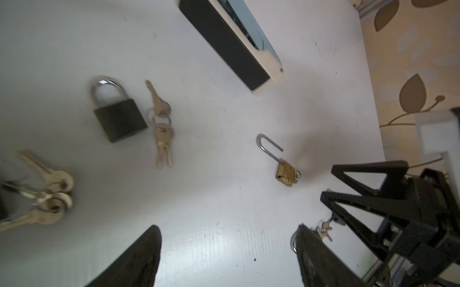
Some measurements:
**Question:** If the key @ (58, 178) and the brass padlock @ (288, 175) were slid sideways until both sat on one line of sight from the camera, which would block the view of the other, the key @ (58, 178) or the brass padlock @ (288, 175)?
**Answer:** the key

**Question:** Along the image's horizontal, which way should someone push the black padlock @ (120, 118) to move it toward the brass padlock @ (288, 175), left or right?
**Answer:** right

**Question:** If a scanner read this picture from top to bottom, which of the black padlock @ (120, 118) or the brass padlock @ (288, 175) would get scanned last?
**Answer:** the brass padlock

**Question:** If a robot sorting these two by position mixed up its rule and ordered them right-to-left instead of left-to-right, which comes first, the black padlock @ (120, 118) or the brass padlock @ (288, 175)?
**Answer:** the brass padlock

**Question:** If you read the image row by row starting at the bottom edge, which of the black padlock @ (120, 118) or the key @ (58, 178) comes up first?
**Answer:** the key

**Question:** If the right half of the photo were blacked out, could you still see the key @ (58, 178)?
**Answer:** yes

